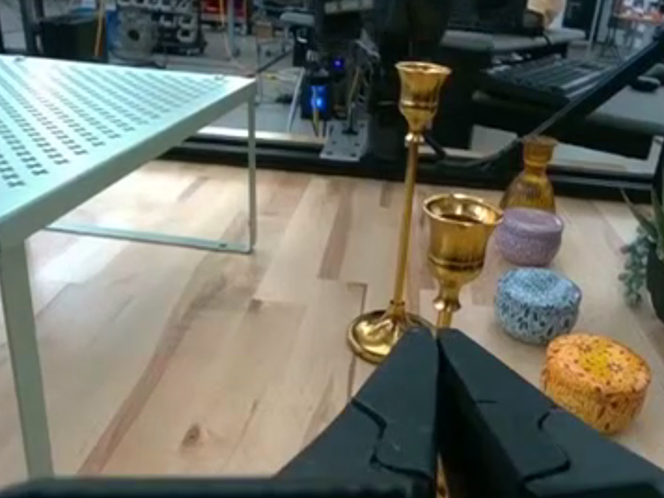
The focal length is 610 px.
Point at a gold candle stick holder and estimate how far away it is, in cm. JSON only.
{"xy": [381, 327], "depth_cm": 44.7}
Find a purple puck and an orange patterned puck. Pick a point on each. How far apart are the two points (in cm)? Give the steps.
Purple puck: pixel (530, 226), depth ~ 57.5 cm
Orange patterned puck: pixel (595, 373), depth ~ 36.1 cm
Offset in the image plane ~ 9.6 cm
Depth offset = 57.5 - 36.1 = 21.4 cm
Total distance = sqrt(offset in the image plane**2 + depth offset**2) = sqrt(9.6**2 + 21.4**2) = 23.5 cm
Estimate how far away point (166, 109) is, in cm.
37.4
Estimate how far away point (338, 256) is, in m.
0.559
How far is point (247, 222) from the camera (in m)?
0.615
